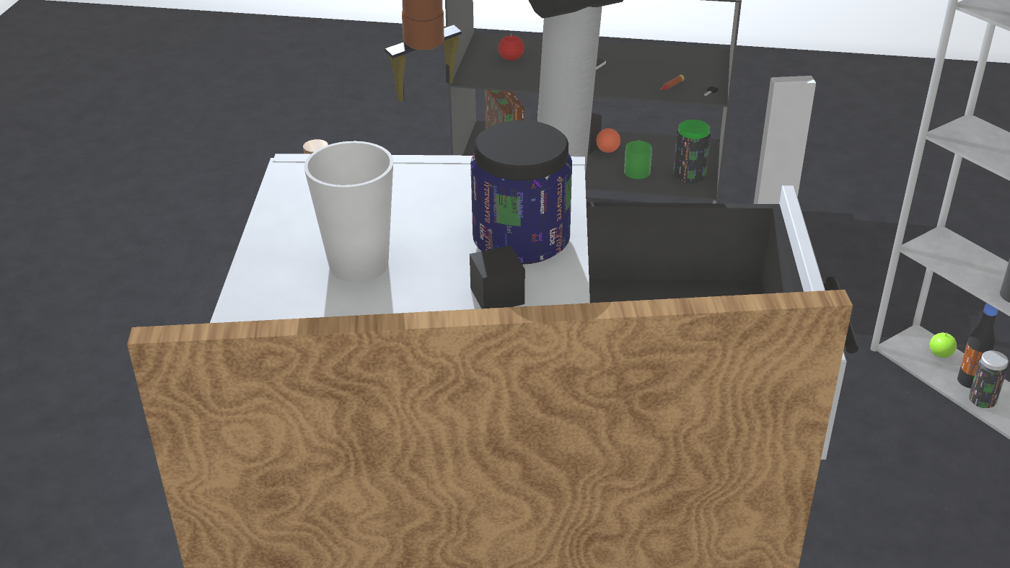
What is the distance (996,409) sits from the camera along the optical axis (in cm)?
287.5

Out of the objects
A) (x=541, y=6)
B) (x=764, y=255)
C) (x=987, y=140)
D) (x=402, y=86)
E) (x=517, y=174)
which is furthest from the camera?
(x=987, y=140)

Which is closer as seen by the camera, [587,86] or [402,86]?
[587,86]

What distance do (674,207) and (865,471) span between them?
1.72m

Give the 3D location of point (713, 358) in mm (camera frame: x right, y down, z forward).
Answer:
(161, 58, 932)

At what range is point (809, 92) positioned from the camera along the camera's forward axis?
2.96 metres

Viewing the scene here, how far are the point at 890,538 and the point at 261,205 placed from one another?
1.87m

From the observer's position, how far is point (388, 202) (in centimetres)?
101.4

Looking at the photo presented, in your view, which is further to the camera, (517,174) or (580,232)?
(580,232)

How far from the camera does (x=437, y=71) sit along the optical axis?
4339mm

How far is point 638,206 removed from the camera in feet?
3.97

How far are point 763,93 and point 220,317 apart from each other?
3444 millimetres

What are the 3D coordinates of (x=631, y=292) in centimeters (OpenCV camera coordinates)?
(13.1, 0.9, 124.5)

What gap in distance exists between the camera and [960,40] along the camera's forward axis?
4336mm

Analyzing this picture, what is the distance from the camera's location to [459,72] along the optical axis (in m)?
3.12

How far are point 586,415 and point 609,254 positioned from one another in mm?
320

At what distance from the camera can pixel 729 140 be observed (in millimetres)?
3923
